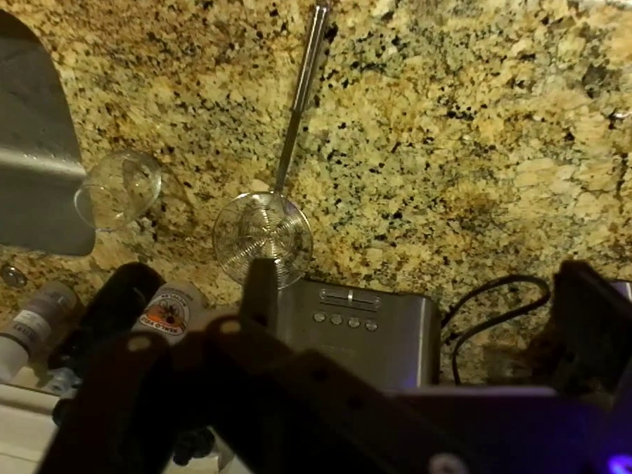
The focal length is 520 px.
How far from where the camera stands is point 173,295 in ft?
2.64

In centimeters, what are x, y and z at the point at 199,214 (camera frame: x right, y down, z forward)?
(-17.0, -3.3, 75.2)

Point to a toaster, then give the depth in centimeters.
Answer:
(361, 335), 67.3 centimeters

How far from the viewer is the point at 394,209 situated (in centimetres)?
67.9

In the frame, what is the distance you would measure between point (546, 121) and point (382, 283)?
1.029 feet

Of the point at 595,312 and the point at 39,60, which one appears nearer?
the point at 595,312

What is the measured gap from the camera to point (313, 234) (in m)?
0.73

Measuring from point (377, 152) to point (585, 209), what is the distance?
26.3 centimetres

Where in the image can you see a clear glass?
(119, 188)

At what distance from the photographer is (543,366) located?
782 mm

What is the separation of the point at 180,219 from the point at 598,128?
1.831 ft

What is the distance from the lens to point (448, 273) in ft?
2.37

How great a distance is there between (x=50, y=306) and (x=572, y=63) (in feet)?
2.73

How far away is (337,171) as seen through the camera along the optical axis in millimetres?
665

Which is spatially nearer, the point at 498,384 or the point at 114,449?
the point at 114,449

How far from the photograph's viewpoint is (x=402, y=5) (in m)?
0.54

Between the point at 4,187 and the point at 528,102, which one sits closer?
the point at 528,102

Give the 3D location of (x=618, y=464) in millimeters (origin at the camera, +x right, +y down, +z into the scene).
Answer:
(41, 31, 69)

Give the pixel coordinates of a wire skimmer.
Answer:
(263, 230)

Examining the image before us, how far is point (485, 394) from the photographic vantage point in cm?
9.7
